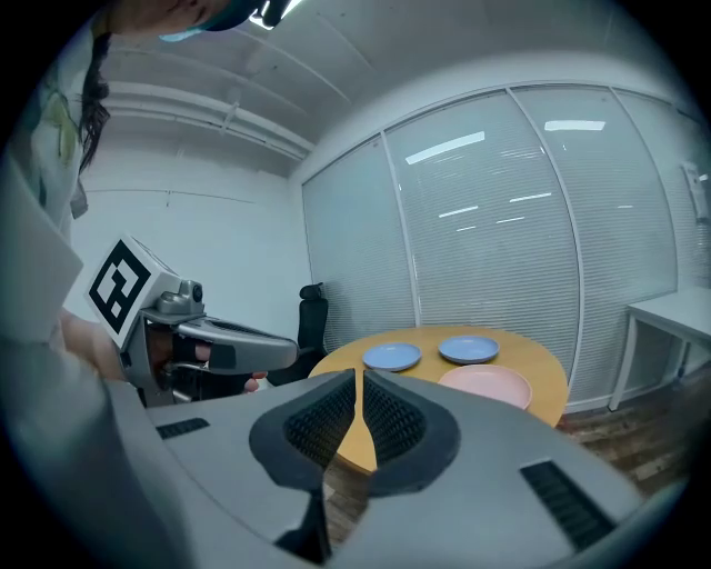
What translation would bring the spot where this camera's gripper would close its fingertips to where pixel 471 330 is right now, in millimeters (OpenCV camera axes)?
(664, 198, 726)

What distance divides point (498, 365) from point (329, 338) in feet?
5.199

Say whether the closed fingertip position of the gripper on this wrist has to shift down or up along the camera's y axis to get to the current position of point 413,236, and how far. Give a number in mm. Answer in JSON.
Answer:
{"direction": "up", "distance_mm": 422}

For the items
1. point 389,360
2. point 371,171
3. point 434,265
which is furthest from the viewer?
point 371,171

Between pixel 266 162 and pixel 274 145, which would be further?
pixel 266 162

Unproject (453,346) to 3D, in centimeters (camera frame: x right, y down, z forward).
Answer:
(44.8, 27.3, 68.5)

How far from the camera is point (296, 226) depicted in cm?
188.5

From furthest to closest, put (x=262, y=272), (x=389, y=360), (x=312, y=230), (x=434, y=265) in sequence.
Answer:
(x=312, y=230) > (x=262, y=272) > (x=434, y=265) > (x=389, y=360)

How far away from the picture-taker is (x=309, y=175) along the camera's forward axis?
67.45 inches

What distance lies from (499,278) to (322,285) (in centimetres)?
154.2

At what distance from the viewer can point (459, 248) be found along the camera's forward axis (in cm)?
99.8

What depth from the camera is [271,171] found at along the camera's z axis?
176.8cm

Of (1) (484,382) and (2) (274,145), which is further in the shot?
(2) (274,145)

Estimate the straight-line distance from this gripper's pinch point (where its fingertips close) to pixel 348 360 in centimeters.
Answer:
71.9

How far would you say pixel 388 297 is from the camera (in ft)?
4.392

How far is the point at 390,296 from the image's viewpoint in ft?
4.353

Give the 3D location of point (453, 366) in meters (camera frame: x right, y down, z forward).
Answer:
(0.363, 0.296, 0.540)

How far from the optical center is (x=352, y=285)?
1535 mm

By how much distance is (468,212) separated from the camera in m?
0.932

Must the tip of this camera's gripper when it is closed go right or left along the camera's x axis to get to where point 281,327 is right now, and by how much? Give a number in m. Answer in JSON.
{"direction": "left", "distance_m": 0.773}

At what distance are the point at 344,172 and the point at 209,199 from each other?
1390 mm

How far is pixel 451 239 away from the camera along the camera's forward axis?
102.0cm

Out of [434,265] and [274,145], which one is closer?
[434,265]

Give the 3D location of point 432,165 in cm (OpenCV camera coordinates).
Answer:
(56.1, -89.0, 101.2)

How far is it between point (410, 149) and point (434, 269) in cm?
97.7

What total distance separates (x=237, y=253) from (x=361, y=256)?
3.950 ft

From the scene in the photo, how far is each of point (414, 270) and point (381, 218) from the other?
0.505 m
